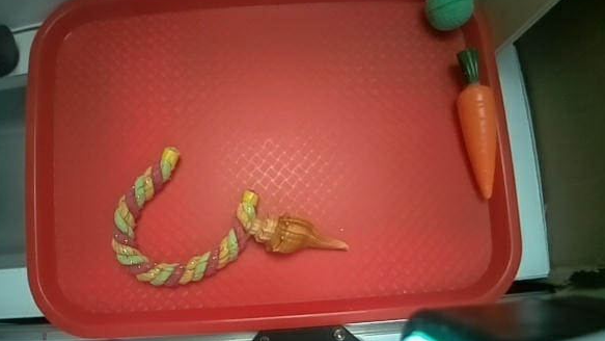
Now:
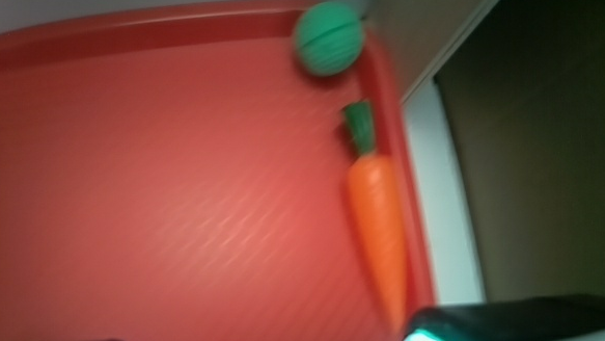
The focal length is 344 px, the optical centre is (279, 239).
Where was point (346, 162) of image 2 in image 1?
[456, 90]
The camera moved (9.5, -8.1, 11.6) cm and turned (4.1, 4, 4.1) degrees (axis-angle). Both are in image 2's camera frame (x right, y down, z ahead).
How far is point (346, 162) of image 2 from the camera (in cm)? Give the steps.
Match in image 1: (456, 90)
Lens distortion: too large to triangulate
Depth ≈ 23.6 cm
